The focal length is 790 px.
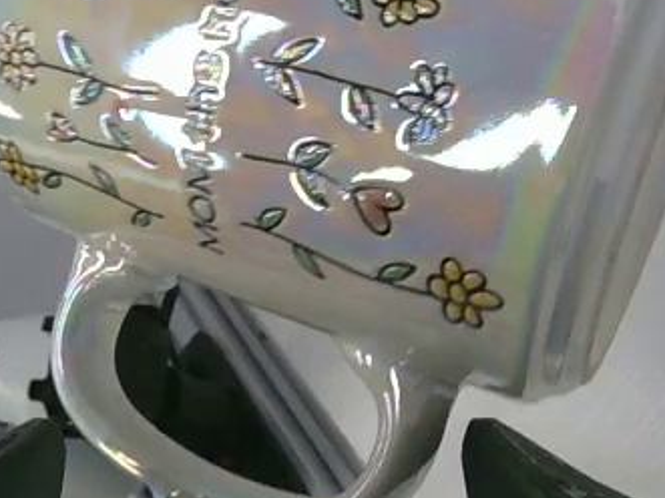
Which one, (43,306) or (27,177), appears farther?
(43,306)

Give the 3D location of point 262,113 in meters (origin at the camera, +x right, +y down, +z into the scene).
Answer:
(-0.011, -0.020, 0.122)

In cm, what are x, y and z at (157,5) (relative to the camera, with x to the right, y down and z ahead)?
(-2.8, -3.9, 12.9)

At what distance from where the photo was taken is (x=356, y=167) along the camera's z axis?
0.380 ft

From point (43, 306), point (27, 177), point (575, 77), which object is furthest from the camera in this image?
point (43, 306)

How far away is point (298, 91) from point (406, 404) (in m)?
0.06

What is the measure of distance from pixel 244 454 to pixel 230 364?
0.08m

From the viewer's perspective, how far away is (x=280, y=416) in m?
0.54

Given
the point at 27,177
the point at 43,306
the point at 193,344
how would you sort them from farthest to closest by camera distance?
the point at 43,306 > the point at 193,344 > the point at 27,177

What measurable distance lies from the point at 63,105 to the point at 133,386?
36.0cm

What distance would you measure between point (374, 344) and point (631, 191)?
0.05 meters

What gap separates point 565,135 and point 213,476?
0.10 m

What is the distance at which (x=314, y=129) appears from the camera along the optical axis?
0.389 feet

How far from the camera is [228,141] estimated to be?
0.12 m

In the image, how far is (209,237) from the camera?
5.32 inches

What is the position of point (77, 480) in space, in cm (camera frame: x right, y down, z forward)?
(-20.8, 18.9, 61.4)

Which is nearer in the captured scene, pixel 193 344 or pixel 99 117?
pixel 99 117

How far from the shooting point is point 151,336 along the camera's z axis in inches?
19.45

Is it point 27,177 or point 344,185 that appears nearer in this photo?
point 344,185

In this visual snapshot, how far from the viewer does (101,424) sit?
161 millimetres

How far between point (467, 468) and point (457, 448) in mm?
299

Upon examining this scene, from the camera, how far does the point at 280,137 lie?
0.398 feet

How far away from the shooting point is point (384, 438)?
13.9 cm
